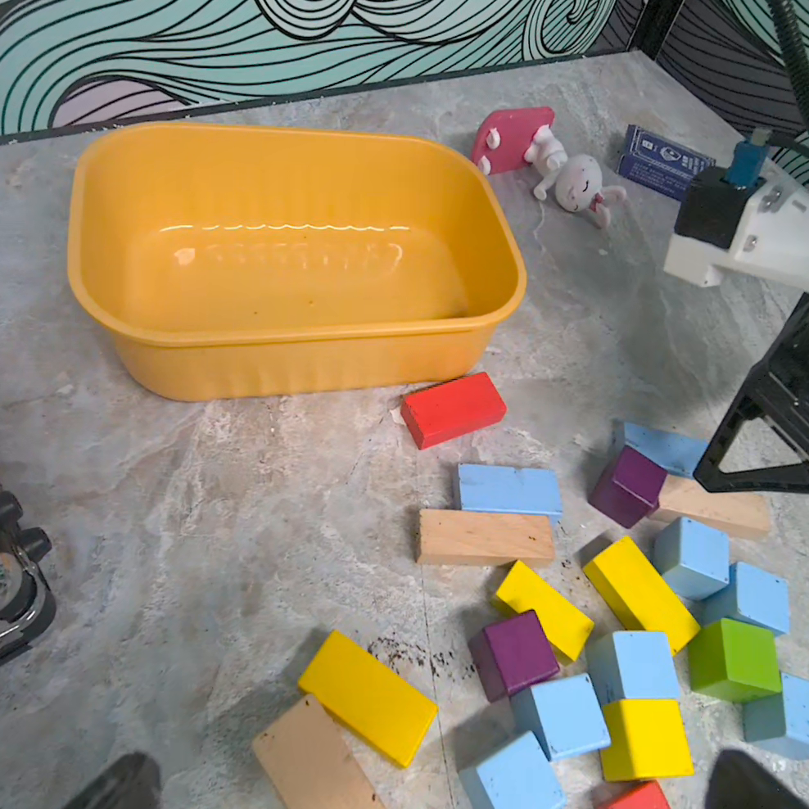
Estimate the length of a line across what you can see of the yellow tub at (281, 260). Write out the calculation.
Physical span ~ 16.5 cm
Opposite edges: (296, 130), (296, 392)
Span in the image = 392 - 130 = 262 px
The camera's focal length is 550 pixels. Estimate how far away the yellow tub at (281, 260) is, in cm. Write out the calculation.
Distance = focal length * physical span / span in the image = 550 * 16.5 / 262 = 34.6 cm
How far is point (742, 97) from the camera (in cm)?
68.0
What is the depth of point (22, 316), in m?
0.33
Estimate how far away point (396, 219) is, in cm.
41.4
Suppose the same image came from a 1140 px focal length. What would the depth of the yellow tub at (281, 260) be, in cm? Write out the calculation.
Distance = focal length * physical span / span in the image = 1140 * 16.5 / 262 = 71.8 cm
